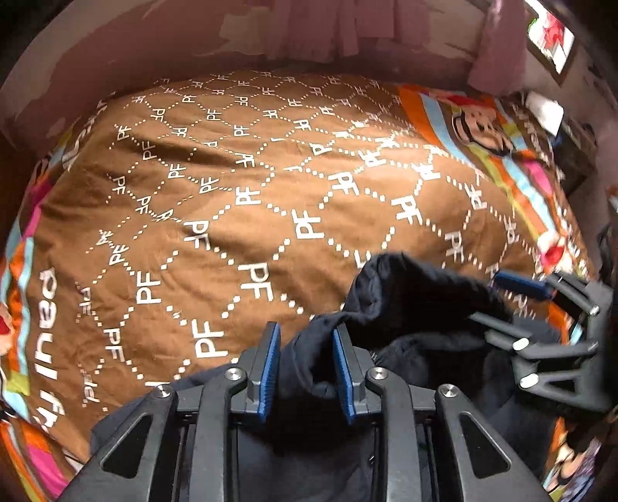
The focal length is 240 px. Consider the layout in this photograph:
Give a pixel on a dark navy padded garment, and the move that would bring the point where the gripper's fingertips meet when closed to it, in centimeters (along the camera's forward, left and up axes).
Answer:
[417, 304], offset (4.4, -8.9, 0.6)

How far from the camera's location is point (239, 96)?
37.0 centimetres

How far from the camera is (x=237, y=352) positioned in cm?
18.0

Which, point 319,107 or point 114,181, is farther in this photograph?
point 319,107

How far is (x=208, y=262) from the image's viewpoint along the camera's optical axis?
0.200 meters

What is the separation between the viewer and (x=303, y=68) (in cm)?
44.8

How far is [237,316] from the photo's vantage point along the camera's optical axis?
0.189 m

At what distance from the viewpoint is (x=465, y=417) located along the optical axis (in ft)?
0.174

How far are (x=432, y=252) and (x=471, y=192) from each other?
105 mm

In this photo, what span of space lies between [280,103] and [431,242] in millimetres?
384

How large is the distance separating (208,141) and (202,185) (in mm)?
107

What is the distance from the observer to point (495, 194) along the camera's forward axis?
231 mm

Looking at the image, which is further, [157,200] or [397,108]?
[397,108]

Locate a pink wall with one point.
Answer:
(231, 34)

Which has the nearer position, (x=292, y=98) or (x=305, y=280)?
(x=305, y=280)

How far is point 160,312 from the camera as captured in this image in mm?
177

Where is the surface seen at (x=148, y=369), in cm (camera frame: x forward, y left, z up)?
(15.8, 13.7, -8.7)

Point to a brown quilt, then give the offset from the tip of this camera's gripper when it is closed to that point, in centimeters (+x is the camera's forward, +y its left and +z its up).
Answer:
[251, 192], offset (11.0, 5.9, 11.6)

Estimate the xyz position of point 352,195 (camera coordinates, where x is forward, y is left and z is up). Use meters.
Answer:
(0.233, -0.047, 0.076)

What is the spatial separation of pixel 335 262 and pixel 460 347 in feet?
0.439
